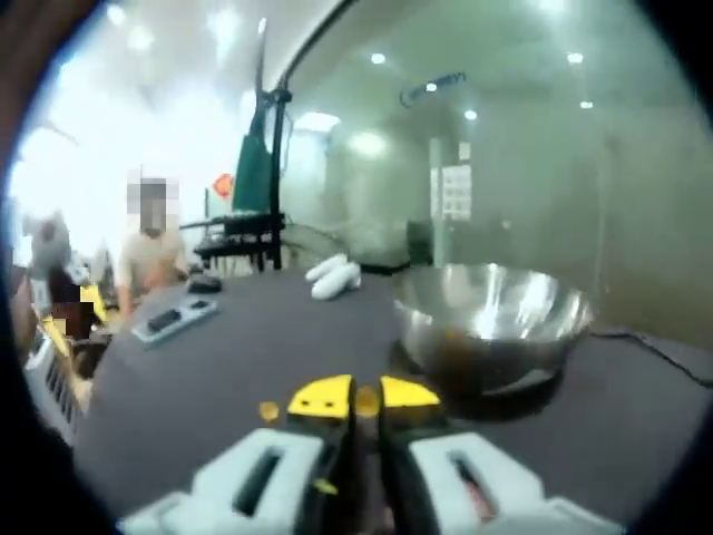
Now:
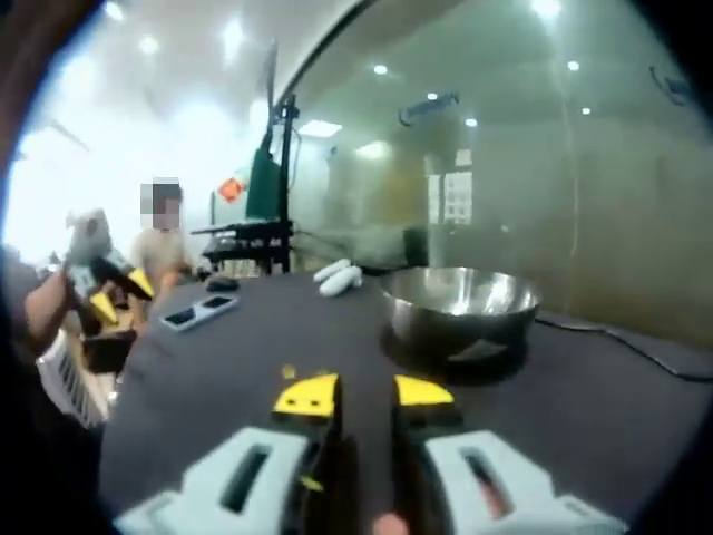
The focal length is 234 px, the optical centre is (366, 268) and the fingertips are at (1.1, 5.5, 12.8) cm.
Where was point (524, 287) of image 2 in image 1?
[567, 290]
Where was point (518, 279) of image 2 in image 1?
[559, 279]
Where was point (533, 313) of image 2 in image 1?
[583, 334]
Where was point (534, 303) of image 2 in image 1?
[585, 318]
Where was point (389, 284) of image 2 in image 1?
[402, 292]
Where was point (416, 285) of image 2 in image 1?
[434, 291]
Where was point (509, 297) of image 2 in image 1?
[549, 300]
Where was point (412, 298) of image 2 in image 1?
[431, 308]
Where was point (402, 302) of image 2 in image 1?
[420, 315]
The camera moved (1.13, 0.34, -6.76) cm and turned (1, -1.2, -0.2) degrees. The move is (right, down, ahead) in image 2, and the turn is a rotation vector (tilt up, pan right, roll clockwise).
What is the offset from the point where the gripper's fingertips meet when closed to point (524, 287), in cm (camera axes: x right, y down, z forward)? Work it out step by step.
Same point in image 1: (567, 290)
Lens distortion: too large to triangulate
Depth by eye ≈ 25.8 cm
Right of the camera ≈ 20.8 cm
Down from the camera ≈ 2.4 cm
From the fingertips = (right, down, depth) - fingertips = (20.8, 2.4, 25.8) - (1.1, 5.5, 12.8) = (19.7, -3.1, 13.0) cm
If I closed now, would that point be between the fingertips? no
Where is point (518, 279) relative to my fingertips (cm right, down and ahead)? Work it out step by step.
Same point in image 1: (559, 279)
Lens distortion: too large to triangulate
Depth by eye ≈ 27.5 cm
Right of the camera ≈ 21.0 cm
Down from the camera ≈ 1.4 cm
From the fingertips = (right, down, depth) - fingertips = (21.0, 1.4, 27.5) - (1.1, 5.5, 12.8) = (19.9, -4.1, 14.7) cm
If I closed now, would that point be between the fingertips? no
